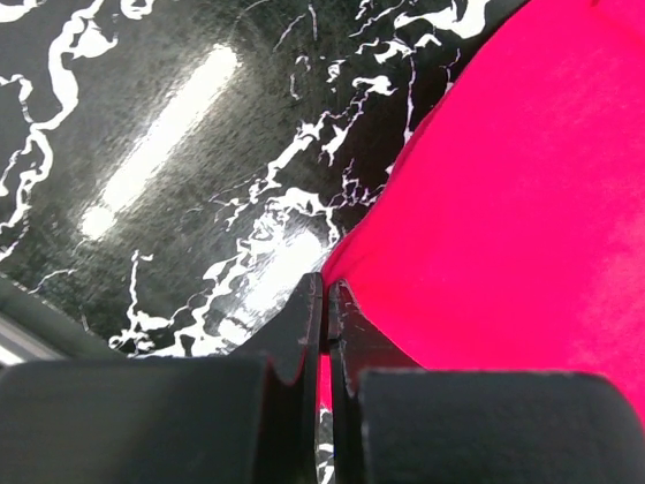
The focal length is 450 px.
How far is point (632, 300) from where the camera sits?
296mm

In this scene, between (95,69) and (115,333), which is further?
(115,333)

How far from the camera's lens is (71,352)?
0.938 ft

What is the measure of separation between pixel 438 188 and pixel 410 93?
56mm

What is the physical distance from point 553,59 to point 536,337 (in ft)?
0.568

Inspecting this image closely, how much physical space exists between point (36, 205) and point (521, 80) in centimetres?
28.2

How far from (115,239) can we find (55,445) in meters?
0.255

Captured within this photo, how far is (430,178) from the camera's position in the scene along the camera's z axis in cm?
25.9

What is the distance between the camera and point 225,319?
28.4cm

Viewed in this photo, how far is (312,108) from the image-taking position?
247 mm

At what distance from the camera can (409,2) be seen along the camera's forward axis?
9.12 inches

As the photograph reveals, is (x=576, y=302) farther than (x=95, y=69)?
Yes

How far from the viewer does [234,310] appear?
0.283 m

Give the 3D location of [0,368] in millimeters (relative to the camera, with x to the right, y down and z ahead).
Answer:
(-198, 77, 279)

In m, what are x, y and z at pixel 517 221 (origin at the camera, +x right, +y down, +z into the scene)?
(0.121, -0.013, 0.274)

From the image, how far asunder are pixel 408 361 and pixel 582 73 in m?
0.238

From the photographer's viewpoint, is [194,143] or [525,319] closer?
[194,143]

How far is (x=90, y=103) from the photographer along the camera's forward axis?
24.0 cm

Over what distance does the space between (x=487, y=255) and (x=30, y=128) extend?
273mm

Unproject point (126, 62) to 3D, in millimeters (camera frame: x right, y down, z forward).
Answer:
(-103, -94, 234)

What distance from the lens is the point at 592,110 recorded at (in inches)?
9.94
